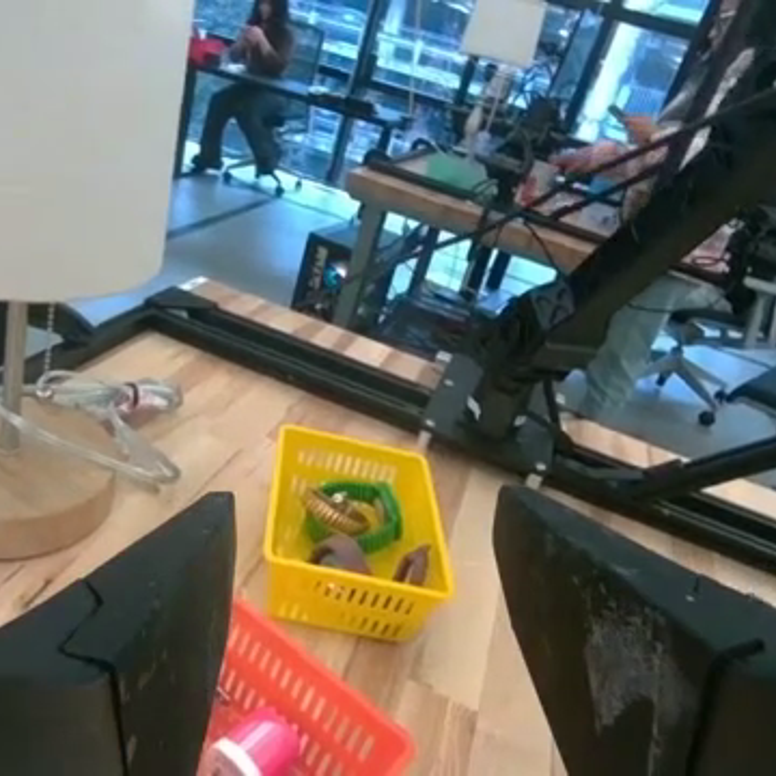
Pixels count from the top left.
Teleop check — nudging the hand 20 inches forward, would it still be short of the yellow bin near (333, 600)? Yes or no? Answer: No.
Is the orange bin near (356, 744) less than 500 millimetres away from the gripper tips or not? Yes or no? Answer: Yes.
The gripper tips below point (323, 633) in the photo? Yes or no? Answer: No.
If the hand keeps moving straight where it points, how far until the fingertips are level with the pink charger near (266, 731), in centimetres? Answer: Approximately 15.4 centimetres.
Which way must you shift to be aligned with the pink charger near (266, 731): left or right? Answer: Left.
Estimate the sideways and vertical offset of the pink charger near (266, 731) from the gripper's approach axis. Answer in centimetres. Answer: 3.1 centimetres to the left and 20.3 centimetres down.
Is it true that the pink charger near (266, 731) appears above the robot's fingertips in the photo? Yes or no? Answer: No.
